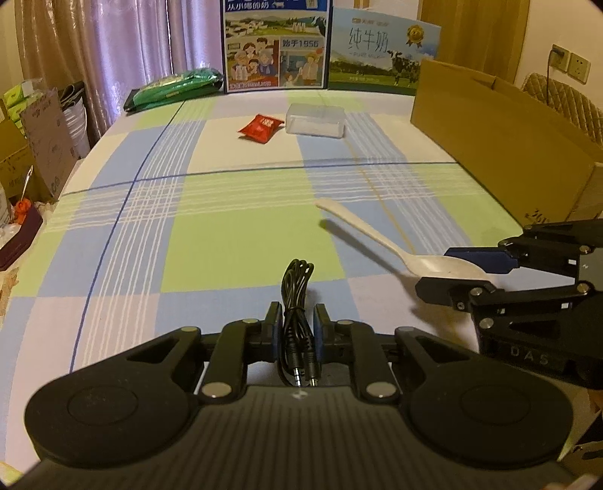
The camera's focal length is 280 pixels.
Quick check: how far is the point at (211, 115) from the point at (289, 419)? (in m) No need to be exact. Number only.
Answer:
0.49
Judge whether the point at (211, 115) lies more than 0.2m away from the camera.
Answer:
Yes
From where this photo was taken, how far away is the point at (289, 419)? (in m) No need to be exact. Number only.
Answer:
0.05
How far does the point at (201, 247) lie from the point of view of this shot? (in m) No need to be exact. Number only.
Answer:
0.24
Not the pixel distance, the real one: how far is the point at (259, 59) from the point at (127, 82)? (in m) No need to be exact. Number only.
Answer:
1.17
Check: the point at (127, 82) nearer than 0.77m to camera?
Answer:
No
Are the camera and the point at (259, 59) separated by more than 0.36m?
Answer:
Yes
